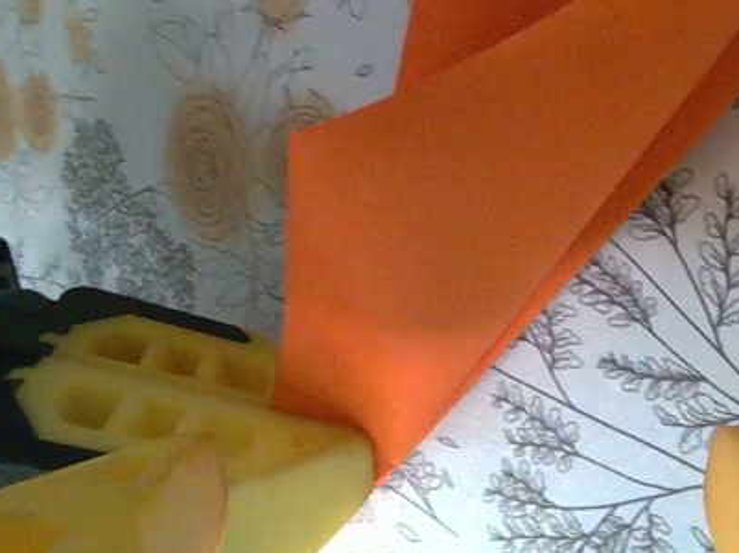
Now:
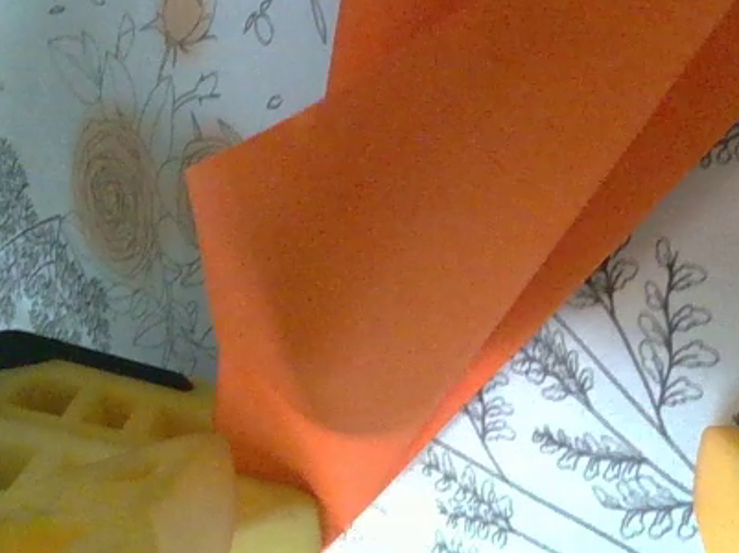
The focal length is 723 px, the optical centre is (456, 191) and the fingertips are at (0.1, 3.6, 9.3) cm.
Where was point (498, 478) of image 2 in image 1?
[565, 405]
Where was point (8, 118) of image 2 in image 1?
[107, 100]
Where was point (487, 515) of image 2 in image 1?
[553, 441]
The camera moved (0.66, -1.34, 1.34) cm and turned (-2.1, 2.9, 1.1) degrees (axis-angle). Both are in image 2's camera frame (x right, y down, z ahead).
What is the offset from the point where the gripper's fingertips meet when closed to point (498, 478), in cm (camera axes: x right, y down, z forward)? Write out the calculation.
In image 1: (565, 405)
Lens distortion: small
Corrected for the turn = (565, 405) rotated by (2.1, -2.9, -1.1) degrees = (531, 373)
Disparity in y = 373 − 478 = -105 px
Pixels from centre = 373 − 191 = 182 px
Depth = (focal length × move down − pixels from centre × move ahead) / disparity = (723 × (-1.34) − 182 × 1.34) / (-105) = (-968.82 − 243.88) / (-105) = -1212.7 / (-105) = 11.5 cm
Right of the camera = (x − centre x) × depth / focal length = (498 − 456) × 11.5 / 723 = 0.7 cm
Down from the camera = (y − centre y) × depth / focal length = (478 − 191) × 11.5 / 723 = 4.6 cm
From the fingertips = (right, down, depth) − fingertips = (0.7, 4.6, 11.5) − (0.1, 3.6, 9.3) = (0.6, 1.0, 2.2) cm
Between the fingers? no
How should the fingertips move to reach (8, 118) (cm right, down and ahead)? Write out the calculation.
In image 1: (107, 100)
Lens distortion: small
Corrected for the turn = (107, 100) rotated by (2.1, -2.9, -1.1) degrees = (57, 77)
Disparity in x = 57 − 8 = 49 px
Pixels from centre = 57 − 456 = -399 px
Depth = (focal length × move right − pixels from centre × move ahead) / disparity = (723 × 0.66 − (-399) × 1.34) / 49 = (477.18 − (-534.66)) / 49 = 1011.84 / 49 = 20.6 cm
Right of the camera ≈ -13.0 cm
Down from the camera ≈ -2.1 cm
From the fingertips = (right, down, depth) − fingertips = (-13.0, -2.1, 20.6) − (0.1, 3.6, 9.3) = (-13.1, -5.7, 11.3) cm
Between the fingers? no
